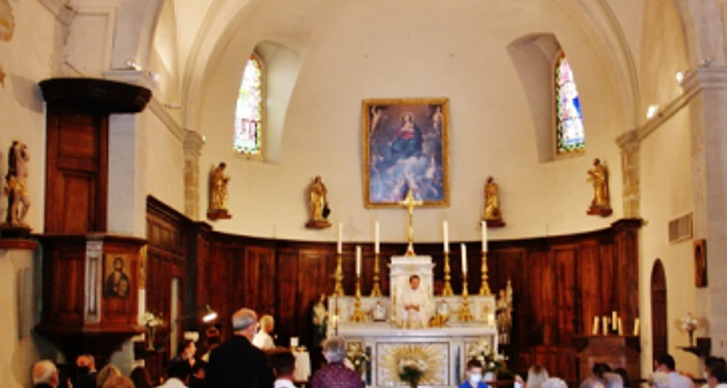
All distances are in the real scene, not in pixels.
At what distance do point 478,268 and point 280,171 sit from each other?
429 cm

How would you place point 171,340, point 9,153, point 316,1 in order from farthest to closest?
point 316,1, point 171,340, point 9,153

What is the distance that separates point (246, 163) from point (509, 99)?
5.31 meters

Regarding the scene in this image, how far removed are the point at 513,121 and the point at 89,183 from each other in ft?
37.1

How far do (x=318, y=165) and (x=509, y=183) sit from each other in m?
3.77

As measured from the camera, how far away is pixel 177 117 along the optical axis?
55.4ft

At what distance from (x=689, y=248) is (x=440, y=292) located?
788 cm

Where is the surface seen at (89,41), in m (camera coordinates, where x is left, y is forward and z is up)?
(3.11, 12.87, 1.73)

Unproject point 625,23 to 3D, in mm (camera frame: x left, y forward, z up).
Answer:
(-4059, 17371, 2644)

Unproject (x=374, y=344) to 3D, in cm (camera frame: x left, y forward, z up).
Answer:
(-17, 1744, -231)

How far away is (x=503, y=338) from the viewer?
66.9ft

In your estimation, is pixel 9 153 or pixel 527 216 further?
pixel 527 216

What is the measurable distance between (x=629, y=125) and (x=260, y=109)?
24.3 ft

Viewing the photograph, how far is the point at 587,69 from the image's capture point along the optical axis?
65.1 feet

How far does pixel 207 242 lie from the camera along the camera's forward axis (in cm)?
1903

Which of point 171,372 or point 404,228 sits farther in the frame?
point 404,228

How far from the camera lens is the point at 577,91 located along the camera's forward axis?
66.9 feet

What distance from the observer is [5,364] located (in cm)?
1060

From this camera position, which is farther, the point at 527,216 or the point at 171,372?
the point at 527,216

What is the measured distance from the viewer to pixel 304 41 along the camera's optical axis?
21341mm

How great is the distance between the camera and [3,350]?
1052cm

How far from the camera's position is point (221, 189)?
19.3 metres

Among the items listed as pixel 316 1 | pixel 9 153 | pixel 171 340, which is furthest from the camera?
pixel 316 1
